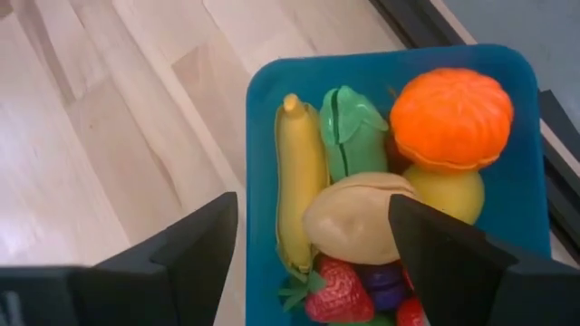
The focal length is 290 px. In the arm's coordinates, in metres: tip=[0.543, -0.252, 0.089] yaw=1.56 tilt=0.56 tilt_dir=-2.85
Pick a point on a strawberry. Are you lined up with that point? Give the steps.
Strawberry: pixel (340, 290)
Where the gripper would land: (322, 212)
Gap right in the image: about 0.006 m
Gap up in the image: about -0.035 m
Image right, in the arm's axes = (cos(yaw), sin(yaw)) = (cos(1.56), sin(1.56)) = (0.011, 1.000)
Image up, in the arm's axes = (-sin(yaw), cos(yaw)) = (-1.000, 0.011)
Move = gap right * image right + gap up * image up = 0.006 * (0.011, 1.000) + (-0.035) * (-1.000, 0.011) = (0.035, 0.006) m
Goal = tip + move = (0.543, -0.252) + (0.035, 0.006) = (0.578, -0.246) m
Length of the move = sqrt(0.035^2 + 0.006^2) = 0.036 m
Lined up (within 0.02 m)? 0.036 >= 0.02, so no
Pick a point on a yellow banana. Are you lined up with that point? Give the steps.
Yellow banana: pixel (299, 172)
Where the gripper would land: (322, 212)
Gap right in the image: about -0.012 m
Gap up in the image: about 0.020 m
Image right, in the arm's axes = (cos(yaw), sin(yaw)) = (cos(1.56), sin(1.56)) = (0.011, 1.000)
Image up, in the arm's axes = (-sin(yaw), cos(yaw)) = (-1.000, 0.011)
Move = gap right * image right + gap up * image up = -0.012 * (0.011, 1.000) + 0.020 * (-1.000, 0.011) = (-0.020, -0.012) m
Goal = tip + move = (0.543, -0.252) + (-0.020, -0.012) = (0.523, -0.264) m
Length of the move = sqrt((-0.020)^2 + (-0.012)^2) = 0.023 m
Lined up (within 0.02 m)? 0.023 >= 0.02, so no
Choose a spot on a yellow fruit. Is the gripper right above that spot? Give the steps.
Yellow fruit: pixel (449, 196)
Where the gripper would land: (322, 212)
Gap right in the image: about 0.057 m
Gap up in the image: about 0.008 m
Image right, in the arm's axes = (cos(yaw), sin(yaw)) = (cos(1.56), sin(1.56)) = (0.011, 1.000)
Image up, in the arm's axes = (-sin(yaw), cos(yaw)) = (-1.000, 0.011)
Move = gap right * image right + gap up * image up = 0.057 * (0.011, 1.000) + 0.008 * (-1.000, 0.011) = (-0.007, 0.057) m
Goal = tip + move = (0.543, -0.252) + (-0.007, 0.057) = (0.536, -0.195) m
Length of the move = sqrt((-0.007)^2 + 0.057^2) = 0.057 m
Lined up (within 0.02 m)? 0.057 >= 0.02, so no
